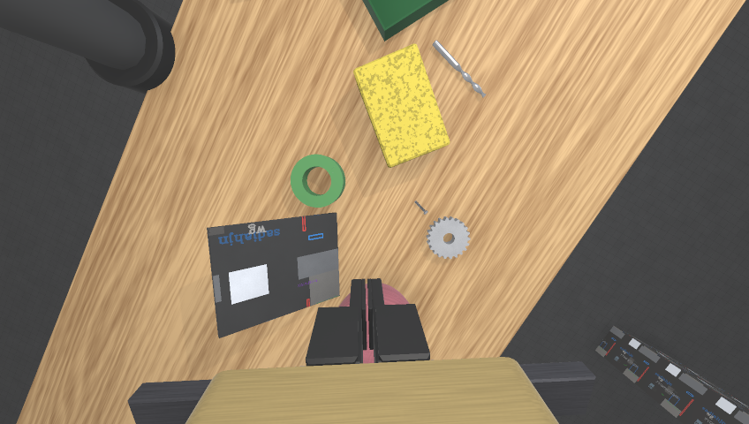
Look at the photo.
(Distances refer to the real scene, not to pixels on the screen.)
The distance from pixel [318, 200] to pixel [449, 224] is 14.9 centimetres.
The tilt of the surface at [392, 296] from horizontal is 86 degrees.
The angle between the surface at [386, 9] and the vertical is 90 degrees.
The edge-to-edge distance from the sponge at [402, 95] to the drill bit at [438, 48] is 2.5 centimetres.
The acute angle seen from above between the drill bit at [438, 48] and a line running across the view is 45 degrees.
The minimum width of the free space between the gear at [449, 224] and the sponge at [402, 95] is 7.4 centimetres.
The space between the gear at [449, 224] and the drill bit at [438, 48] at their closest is 13.3 centimetres.
